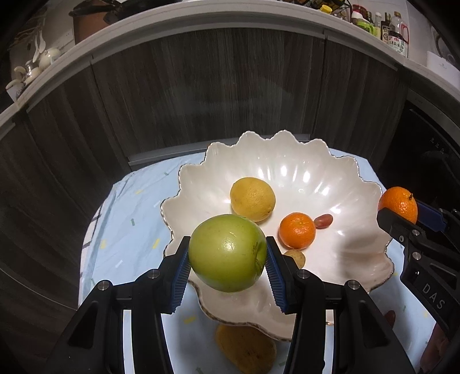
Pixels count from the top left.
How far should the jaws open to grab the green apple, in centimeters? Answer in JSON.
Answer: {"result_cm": 4.2}
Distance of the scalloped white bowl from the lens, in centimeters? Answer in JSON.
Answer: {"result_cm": 25.9}
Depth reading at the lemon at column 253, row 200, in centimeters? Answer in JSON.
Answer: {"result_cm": 20.0}
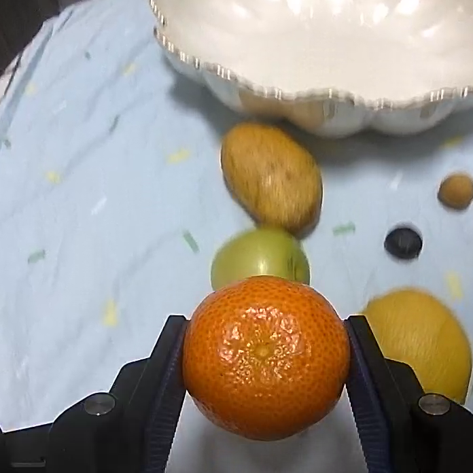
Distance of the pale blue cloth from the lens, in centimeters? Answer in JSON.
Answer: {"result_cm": 24.8}
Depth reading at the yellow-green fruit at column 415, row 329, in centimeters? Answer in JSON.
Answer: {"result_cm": 15.6}
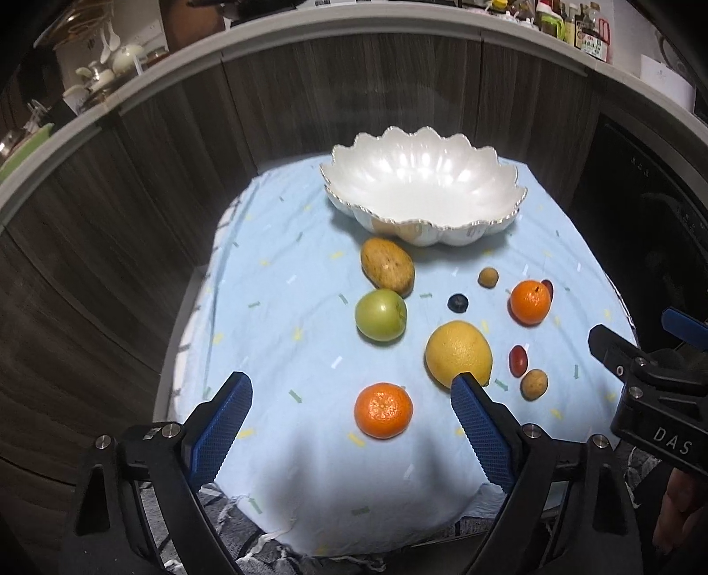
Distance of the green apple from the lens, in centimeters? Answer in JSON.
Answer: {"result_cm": 22.8}
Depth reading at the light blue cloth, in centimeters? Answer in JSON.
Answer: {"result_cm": 30.8}
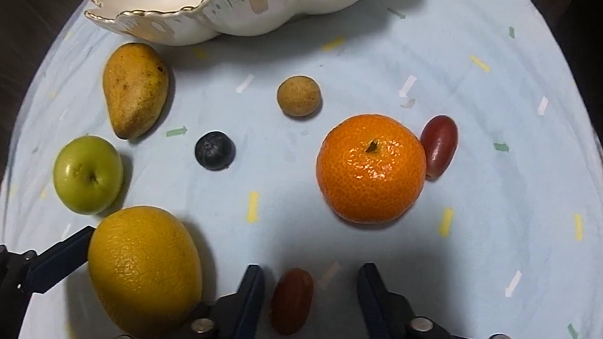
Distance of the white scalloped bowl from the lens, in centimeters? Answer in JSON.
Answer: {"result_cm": 10.5}
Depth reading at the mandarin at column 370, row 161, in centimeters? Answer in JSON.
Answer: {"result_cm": 10.0}
